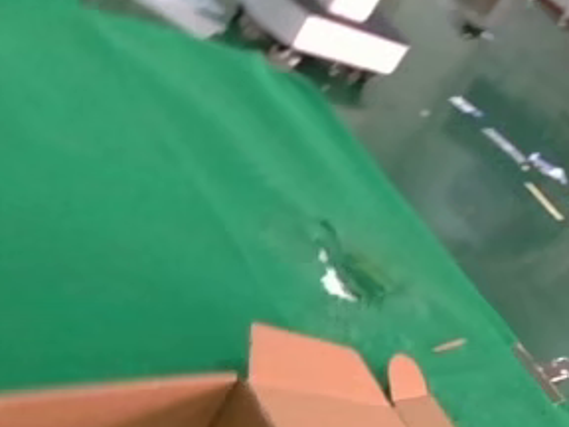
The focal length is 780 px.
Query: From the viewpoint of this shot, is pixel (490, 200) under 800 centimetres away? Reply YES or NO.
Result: YES
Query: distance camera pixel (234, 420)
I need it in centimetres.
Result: 46.2 centimetres
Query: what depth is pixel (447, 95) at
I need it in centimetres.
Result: 425.3 centimetres
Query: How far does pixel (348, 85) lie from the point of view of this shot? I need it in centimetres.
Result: 348.7 centimetres
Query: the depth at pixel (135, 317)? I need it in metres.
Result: 0.539 metres
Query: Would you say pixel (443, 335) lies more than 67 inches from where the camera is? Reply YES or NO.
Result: NO
